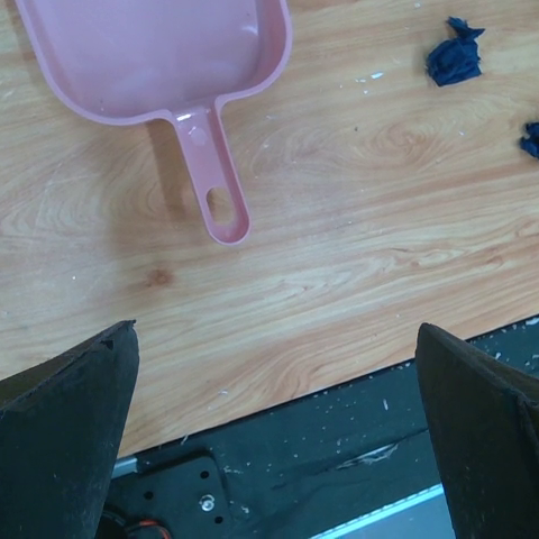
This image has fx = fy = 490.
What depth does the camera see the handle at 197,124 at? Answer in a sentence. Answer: It's about 27.7 cm away.
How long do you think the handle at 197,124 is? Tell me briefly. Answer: Best guess, 8.1 cm.
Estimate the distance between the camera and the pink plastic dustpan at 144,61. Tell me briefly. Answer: 28.7 cm or so.
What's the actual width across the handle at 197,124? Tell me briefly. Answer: Just about 2.5 cm.
